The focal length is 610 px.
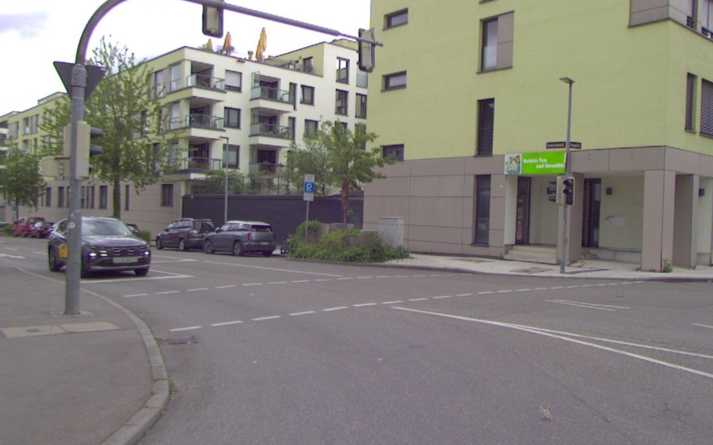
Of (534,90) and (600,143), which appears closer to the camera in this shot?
(600,143)

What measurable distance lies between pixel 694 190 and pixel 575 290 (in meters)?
10.2

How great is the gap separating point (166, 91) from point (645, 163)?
123 feet

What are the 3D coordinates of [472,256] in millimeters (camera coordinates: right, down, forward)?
(4821, 1343, 25755)

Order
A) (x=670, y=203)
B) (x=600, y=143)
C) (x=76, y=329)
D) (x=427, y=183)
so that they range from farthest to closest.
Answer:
(x=427, y=183)
(x=600, y=143)
(x=670, y=203)
(x=76, y=329)

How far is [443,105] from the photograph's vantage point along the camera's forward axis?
2682cm

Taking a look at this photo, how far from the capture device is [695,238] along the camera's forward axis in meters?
21.5

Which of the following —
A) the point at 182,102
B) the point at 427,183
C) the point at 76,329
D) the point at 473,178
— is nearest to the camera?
the point at 76,329

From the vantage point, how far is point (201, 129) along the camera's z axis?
45.0 meters

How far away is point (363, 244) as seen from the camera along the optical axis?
73.4 feet

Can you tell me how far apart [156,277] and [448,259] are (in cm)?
1062

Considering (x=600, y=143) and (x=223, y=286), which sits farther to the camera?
(x=600, y=143)

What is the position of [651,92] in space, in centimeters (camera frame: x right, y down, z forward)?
(964, -412, 2034)

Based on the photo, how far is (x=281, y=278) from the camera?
1589 cm

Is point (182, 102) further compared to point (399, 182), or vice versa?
point (182, 102)

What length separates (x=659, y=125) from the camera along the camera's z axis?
794 inches

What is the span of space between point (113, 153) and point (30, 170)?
94.6 feet

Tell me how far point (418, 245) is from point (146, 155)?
74.2 ft

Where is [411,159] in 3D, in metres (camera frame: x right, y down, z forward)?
(2.52, -2.78, 28.12)

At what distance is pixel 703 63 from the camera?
2150 centimetres

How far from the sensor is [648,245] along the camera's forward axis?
2037 centimetres

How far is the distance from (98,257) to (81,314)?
251 inches

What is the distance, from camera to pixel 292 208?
1391 inches
